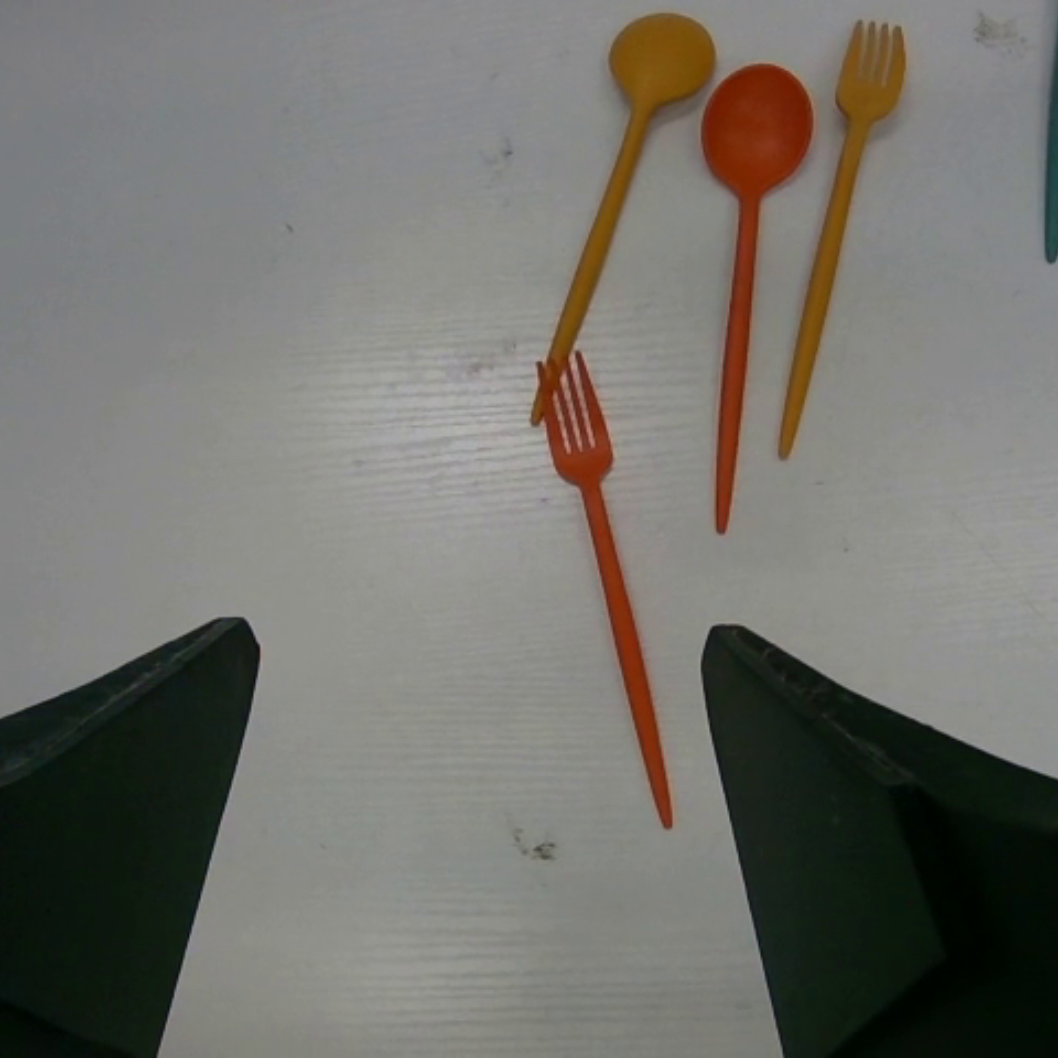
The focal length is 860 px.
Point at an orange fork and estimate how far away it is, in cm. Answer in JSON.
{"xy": [578, 439], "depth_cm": 32.6}
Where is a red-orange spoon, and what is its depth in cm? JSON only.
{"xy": [761, 109], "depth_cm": 31.9}
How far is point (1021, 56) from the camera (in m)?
0.324
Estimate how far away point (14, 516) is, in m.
0.358
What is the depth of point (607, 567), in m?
0.318
